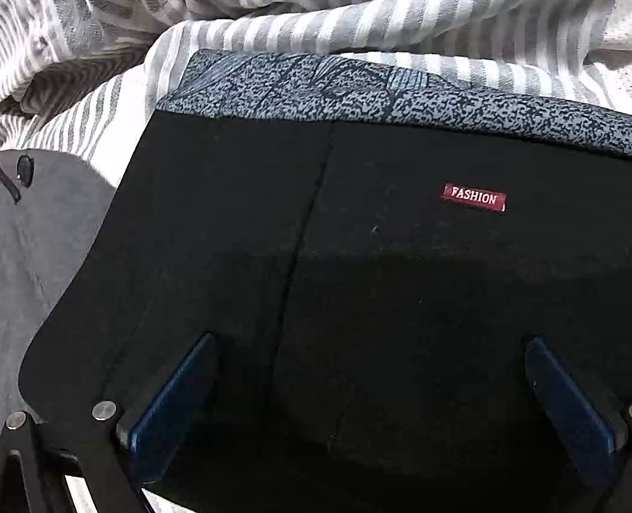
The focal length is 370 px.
Query: Distance to point x=201, y=31 exceeds distance to point x=490, y=299 by how much?
Result: Close to 8.6 cm.
Query: Distance to point x=115, y=100 exceeds distance to point x=92, y=287 by how much?
Result: Close to 8.3 cm.
Query: Distance to point x=167, y=193 exceeds distance to point x=315, y=432 by how much?
Result: Close to 4.3 cm.
Query: From where this photo was taken, how far away is point x=356, y=415?
Result: 10.7 cm or so.
